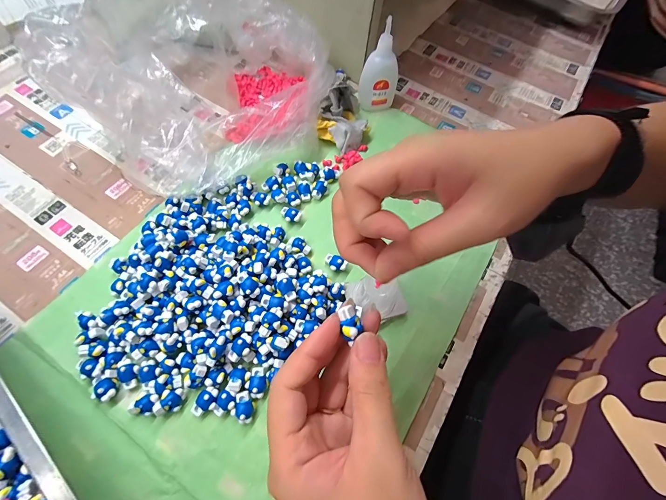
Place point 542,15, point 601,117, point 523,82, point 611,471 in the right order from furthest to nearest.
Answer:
point 542,15 → point 523,82 → point 601,117 → point 611,471

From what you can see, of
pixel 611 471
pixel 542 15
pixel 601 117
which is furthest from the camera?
pixel 542 15

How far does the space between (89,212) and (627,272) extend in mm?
1443

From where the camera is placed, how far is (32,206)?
0.307m

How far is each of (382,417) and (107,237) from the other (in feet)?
0.971

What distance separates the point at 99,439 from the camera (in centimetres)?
22.6

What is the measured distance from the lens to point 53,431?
8.86 inches

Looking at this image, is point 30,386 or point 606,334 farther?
point 30,386

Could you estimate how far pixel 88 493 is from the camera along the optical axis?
0.693ft

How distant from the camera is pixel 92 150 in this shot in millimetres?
341

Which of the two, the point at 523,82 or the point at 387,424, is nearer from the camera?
the point at 387,424

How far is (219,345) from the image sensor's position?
23.3 cm

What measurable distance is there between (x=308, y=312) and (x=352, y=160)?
0.594ft

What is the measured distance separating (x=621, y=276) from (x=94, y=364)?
1413 millimetres

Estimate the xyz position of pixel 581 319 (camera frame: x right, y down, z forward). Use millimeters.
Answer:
(789, 221, 992)

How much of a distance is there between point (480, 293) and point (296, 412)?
0.704 ft

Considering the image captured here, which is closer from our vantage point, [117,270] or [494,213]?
[494,213]

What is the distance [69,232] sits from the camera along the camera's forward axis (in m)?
0.297

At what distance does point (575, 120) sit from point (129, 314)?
13.44 inches

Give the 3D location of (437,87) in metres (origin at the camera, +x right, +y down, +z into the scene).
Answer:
(0.139, -0.216, 0.417)

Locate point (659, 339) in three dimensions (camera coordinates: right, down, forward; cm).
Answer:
(16.6, 4.5, 15.9)

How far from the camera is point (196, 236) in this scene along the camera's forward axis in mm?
286

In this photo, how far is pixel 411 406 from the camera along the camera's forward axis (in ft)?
0.807
